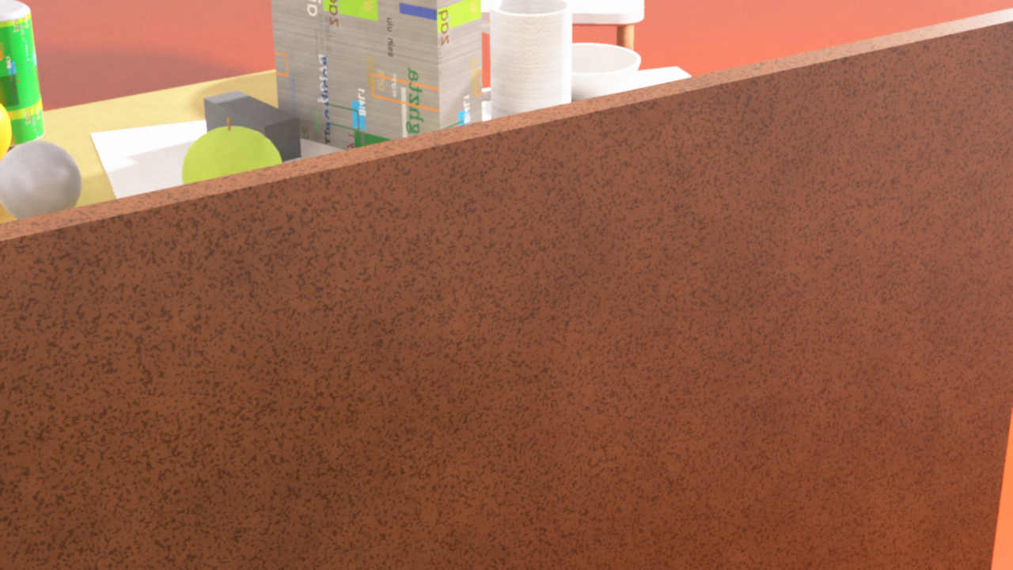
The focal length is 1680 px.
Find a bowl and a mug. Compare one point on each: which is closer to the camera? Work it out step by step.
Bowl: pixel (599, 63), depth ≈ 167.4 cm
Mug: pixel (529, 55), depth ≈ 149.8 cm
Compare the depths: 149.8 < 167.4
Closer: mug
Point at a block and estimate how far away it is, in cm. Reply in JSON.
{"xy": [256, 119], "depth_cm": 146.5}
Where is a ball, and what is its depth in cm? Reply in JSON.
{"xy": [39, 180], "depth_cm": 130.4}
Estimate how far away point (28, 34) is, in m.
1.488
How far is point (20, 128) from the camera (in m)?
1.503
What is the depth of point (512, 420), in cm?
91.9
